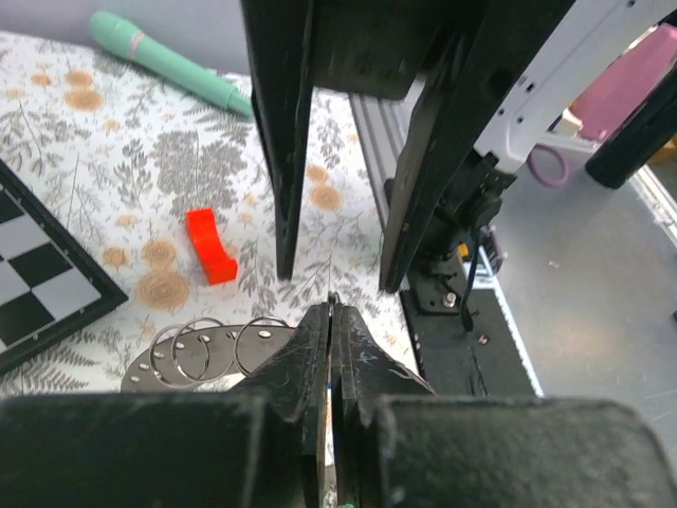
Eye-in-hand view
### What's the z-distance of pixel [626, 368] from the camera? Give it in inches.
About 20.1 in.

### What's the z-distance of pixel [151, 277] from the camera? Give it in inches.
About 16.3 in.

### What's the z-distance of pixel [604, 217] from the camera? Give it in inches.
About 27.4 in.

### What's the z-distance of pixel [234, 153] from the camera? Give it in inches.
About 21.6 in.

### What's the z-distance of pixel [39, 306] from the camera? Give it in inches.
About 13.7 in.

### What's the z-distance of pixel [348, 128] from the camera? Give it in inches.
About 25.4 in.

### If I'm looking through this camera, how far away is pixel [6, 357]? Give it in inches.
About 12.6 in.

